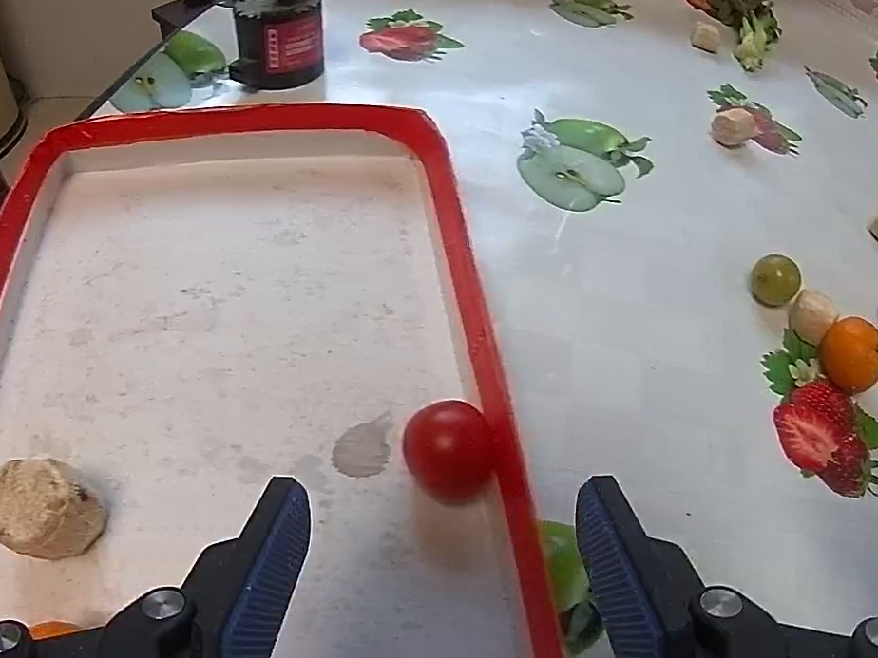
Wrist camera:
Prompt: When the tray at pixel 198,295 is dragged toward the photo's centre, which side of it trails, left or right?
Response: Left

Prompt: Measuring x from the photo's centre, increasing to the left, is the tray at pixel 198,295's horizontal error negative or positive?
Response: Positive

